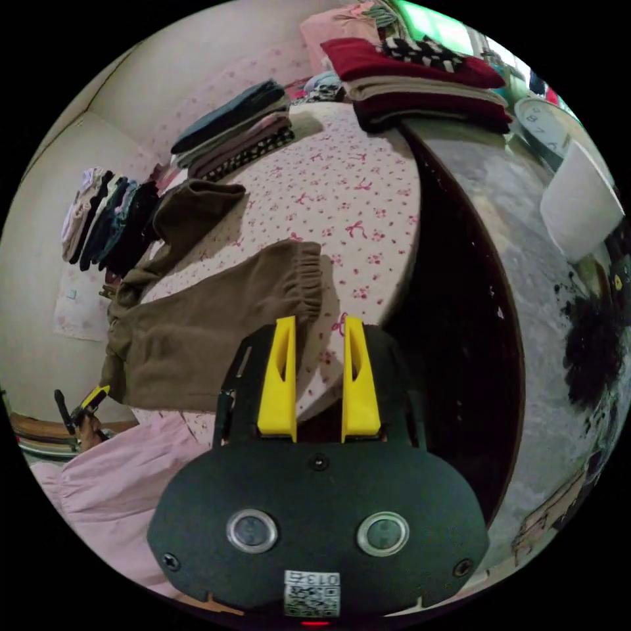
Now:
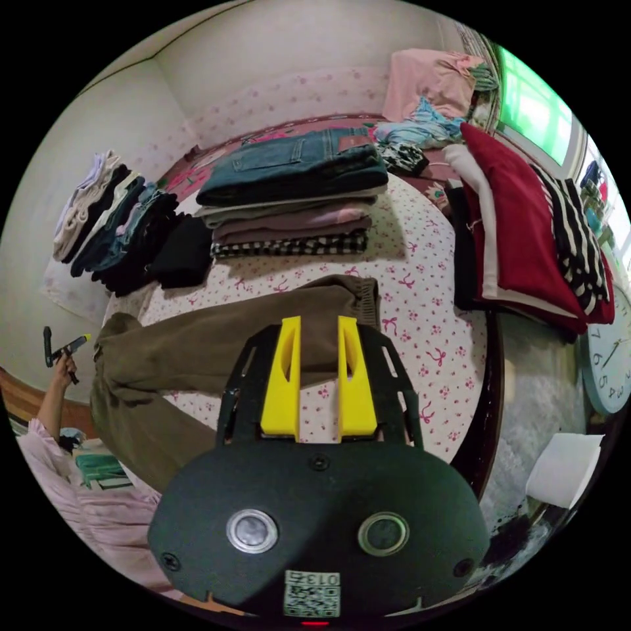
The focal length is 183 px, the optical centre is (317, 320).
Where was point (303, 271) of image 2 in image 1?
[253, 166]
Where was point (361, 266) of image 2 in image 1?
[291, 146]
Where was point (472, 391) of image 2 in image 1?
[406, 164]
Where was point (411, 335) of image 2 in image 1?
[333, 155]
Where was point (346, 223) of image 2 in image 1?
[269, 125]
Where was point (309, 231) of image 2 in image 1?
[249, 140]
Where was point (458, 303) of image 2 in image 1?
[365, 128]
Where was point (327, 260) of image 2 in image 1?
[268, 154]
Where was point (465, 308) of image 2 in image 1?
[374, 130]
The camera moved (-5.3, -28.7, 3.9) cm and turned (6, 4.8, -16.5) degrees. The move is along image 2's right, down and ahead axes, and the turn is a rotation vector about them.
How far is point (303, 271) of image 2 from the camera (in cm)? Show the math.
Same point in image 1: (253, 166)
Lens distortion: too large to triangulate
Depth by eye ≈ 33.8 cm
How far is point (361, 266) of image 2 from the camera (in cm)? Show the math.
Same point in image 1: (291, 146)
Lens distortion: too large to triangulate
Depth by eye ≈ 32.0 cm
